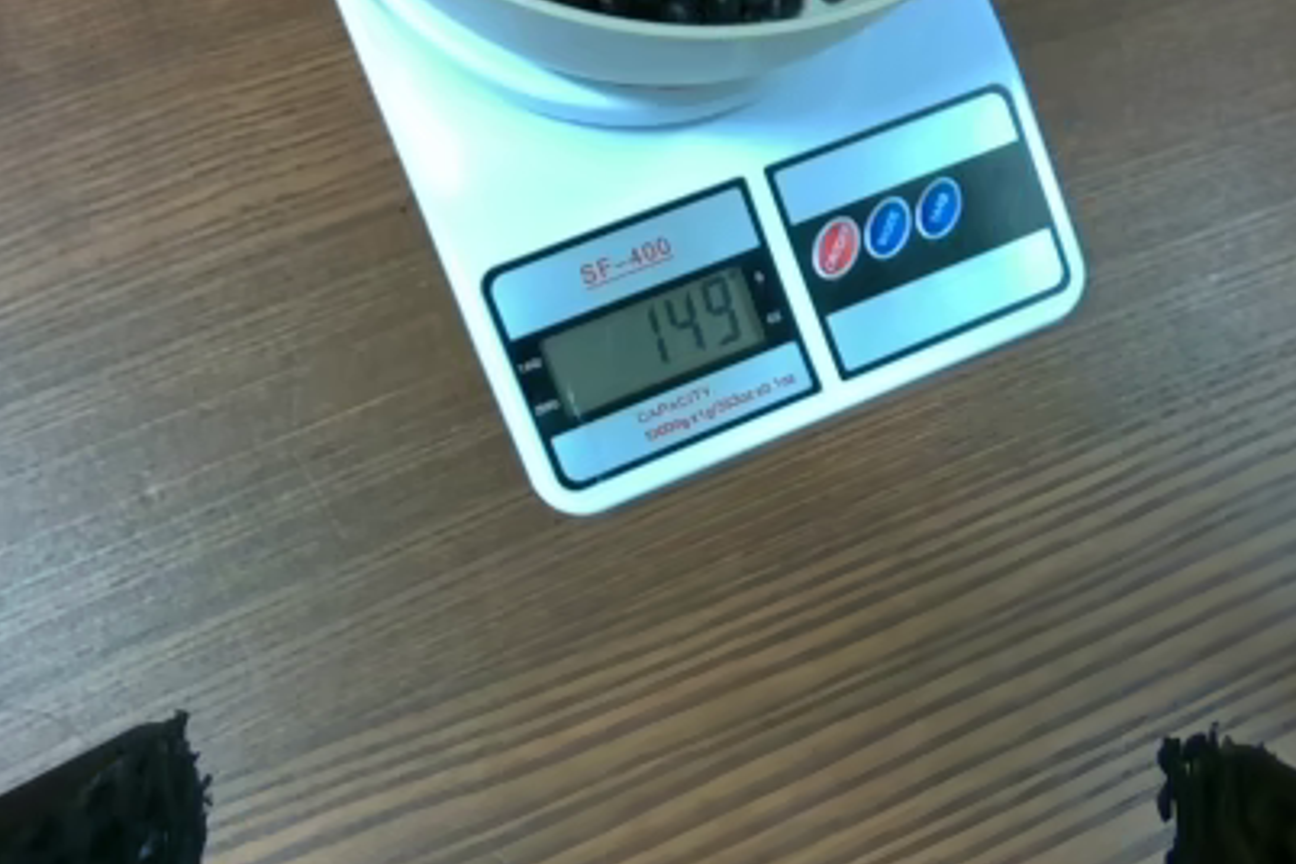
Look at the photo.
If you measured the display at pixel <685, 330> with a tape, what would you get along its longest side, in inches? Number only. 1.9
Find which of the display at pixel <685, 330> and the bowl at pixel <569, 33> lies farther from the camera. display
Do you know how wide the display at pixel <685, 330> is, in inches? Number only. 0.8
